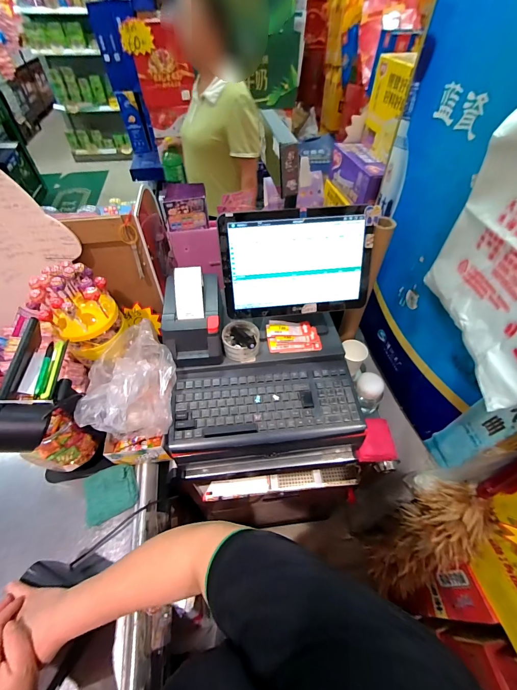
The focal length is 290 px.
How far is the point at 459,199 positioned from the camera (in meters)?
0.502

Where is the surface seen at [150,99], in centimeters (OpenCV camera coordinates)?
(-57.5, -130.6, 156.5)

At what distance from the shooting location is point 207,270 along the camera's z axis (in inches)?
33.10

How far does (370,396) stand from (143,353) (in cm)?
52.9

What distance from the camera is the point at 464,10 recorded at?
0.458 m

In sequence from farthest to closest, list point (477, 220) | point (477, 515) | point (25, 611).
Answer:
point (477, 515) → point (477, 220) → point (25, 611)

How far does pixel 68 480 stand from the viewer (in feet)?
2.116

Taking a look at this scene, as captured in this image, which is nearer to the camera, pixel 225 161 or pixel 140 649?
pixel 140 649

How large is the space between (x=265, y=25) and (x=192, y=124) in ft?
2.130

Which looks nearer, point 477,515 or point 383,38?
point 477,515

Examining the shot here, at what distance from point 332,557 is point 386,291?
1.170 m

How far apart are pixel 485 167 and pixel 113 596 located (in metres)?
0.770

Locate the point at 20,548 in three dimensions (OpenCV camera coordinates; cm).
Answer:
(-45.9, 39.3, 56.6)

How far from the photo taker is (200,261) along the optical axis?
0.827 m

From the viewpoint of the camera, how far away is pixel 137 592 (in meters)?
0.357

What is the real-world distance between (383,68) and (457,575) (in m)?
1.298

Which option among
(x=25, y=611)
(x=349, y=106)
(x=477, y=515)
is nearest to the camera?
(x=25, y=611)

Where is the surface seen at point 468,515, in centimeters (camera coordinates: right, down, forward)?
(39.7, 32.1, 55.5)

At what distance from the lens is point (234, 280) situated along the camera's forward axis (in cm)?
57.9

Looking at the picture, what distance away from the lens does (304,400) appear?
61.0 cm

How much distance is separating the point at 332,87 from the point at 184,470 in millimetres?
2576

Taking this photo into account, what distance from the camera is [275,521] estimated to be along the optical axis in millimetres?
1251
